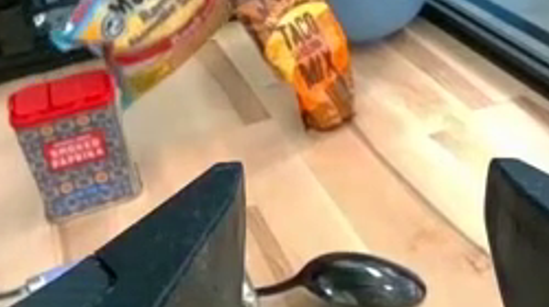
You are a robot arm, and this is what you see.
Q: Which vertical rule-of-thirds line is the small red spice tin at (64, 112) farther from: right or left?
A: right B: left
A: A
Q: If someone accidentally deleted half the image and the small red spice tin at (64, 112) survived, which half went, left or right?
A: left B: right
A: B
